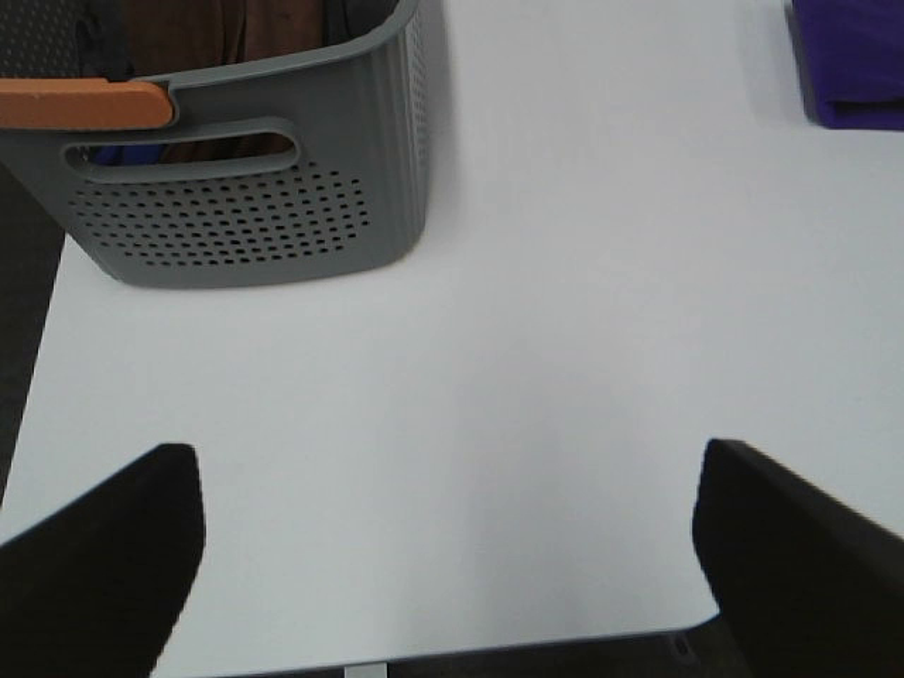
### is the orange handle at (x=48, y=102) on the gripper's right side
(yes/no)
no

### What's the approach distance from the fingertips to the orange handle at (x=48, y=102)? Measure in centimeters.
22.7 centimetres

